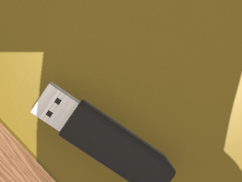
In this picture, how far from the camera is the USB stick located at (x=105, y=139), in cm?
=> 13.9 centimetres.
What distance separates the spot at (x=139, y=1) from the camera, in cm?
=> 14.0 centimetres.
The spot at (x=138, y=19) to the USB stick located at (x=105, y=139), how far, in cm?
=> 4.2 centimetres.
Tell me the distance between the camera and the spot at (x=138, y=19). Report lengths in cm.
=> 14.1 centimetres.
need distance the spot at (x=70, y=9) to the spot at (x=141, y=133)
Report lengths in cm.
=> 4.9 centimetres.
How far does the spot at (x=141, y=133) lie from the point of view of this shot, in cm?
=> 14.8 centimetres.
